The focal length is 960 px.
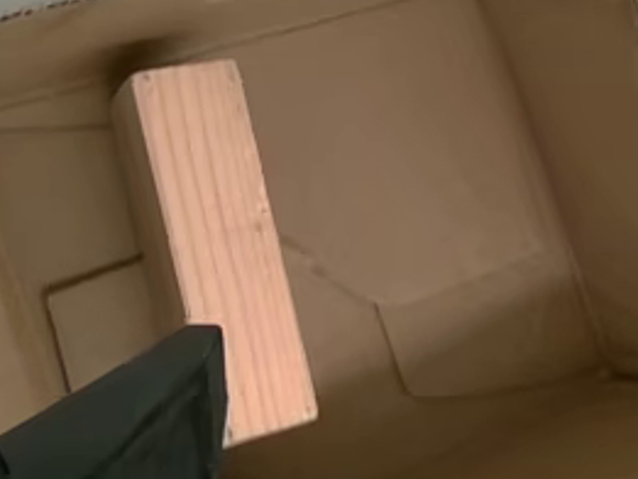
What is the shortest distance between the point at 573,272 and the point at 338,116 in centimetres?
13.1

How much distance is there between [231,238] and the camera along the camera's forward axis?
1.047 feet

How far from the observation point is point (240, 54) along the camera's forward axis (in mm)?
394

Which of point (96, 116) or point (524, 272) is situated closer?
point (96, 116)

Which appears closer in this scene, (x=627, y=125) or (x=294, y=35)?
(x=627, y=125)

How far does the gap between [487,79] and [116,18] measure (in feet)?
0.61

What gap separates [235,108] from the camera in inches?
12.68

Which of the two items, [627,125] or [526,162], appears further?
[526,162]

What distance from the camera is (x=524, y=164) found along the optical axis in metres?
0.43

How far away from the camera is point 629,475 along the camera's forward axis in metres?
0.33

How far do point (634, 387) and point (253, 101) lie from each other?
0.20m

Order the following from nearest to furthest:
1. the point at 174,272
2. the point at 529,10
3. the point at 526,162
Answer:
the point at 174,272
the point at 529,10
the point at 526,162

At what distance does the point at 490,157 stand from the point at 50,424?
1.189ft

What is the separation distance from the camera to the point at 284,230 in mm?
392

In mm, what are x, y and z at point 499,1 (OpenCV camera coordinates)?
(80, -105, 419)

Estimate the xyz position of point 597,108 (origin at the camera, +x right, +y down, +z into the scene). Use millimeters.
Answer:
(112, -53, 380)

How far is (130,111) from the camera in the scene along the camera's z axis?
0.33 meters

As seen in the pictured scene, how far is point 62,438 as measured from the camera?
0.08 metres

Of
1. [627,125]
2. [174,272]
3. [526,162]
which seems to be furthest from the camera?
[526,162]

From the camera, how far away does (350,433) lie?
395 millimetres

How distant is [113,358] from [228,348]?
0.227 ft

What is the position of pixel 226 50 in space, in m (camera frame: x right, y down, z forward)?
(-0.037, -0.077, 0.390)

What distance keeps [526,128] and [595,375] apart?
0.384 ft
